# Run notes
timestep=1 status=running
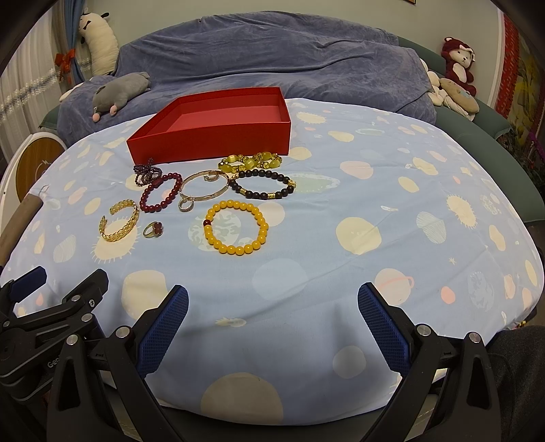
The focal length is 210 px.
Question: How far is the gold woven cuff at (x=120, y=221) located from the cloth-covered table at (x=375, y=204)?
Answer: about 295 millimeters

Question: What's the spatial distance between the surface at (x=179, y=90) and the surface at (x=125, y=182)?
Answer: about 935 millimeters

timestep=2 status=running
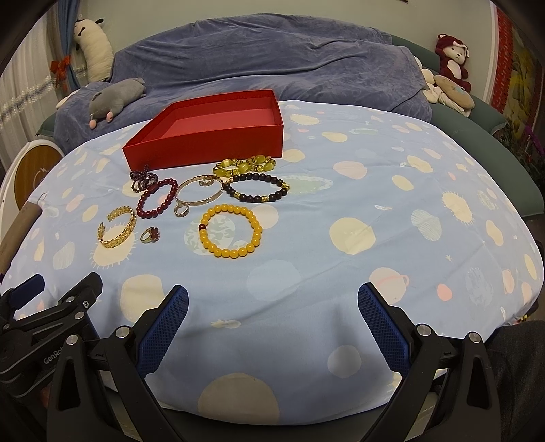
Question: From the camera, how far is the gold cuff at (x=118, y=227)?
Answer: about 203 millimeters

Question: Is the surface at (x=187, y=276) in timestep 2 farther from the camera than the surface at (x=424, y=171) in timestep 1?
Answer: no

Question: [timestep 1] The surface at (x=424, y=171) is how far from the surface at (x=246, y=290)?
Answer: about 324 millimeters

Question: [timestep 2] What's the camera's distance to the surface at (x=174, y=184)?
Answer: about 244 millimeters

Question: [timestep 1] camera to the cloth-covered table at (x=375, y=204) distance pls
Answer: about 217 millimeters

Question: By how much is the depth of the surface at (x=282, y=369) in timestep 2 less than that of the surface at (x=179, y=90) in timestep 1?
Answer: 735 millimeters

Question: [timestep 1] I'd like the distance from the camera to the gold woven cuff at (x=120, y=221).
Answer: about 201 millimeters

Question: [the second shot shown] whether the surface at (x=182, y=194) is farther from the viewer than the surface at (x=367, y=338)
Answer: yes

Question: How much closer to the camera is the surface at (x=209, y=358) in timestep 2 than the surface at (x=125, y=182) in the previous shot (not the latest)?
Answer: 127 millimeters

